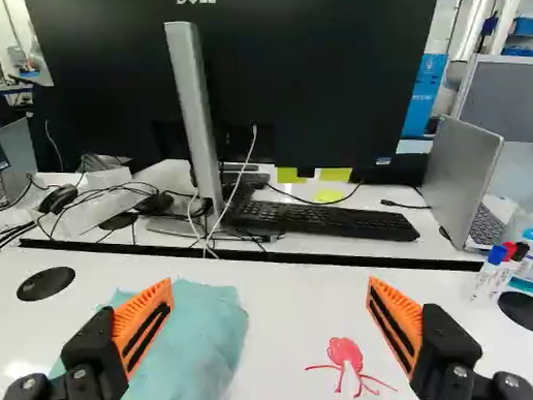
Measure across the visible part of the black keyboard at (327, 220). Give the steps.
Real size ≈ 41.4 cm
Edge pixels: (232, 212), (413, 228)
Size in the image = √((413 - 232)² + (228 - 212)²) = 182 px
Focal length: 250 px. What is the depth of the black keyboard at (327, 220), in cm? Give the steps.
Distance from the camera = focal length · real size / size in the image = 250 · 41.4 / 182 = 56.9 cm
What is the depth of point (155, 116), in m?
0.50
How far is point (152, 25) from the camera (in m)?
0.41
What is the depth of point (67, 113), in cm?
48.9
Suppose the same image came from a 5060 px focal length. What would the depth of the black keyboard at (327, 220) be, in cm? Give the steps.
Distance from the camera = focal length · real size / size in the image = 5060 · 41.4 / 182 = 1151.0 cm
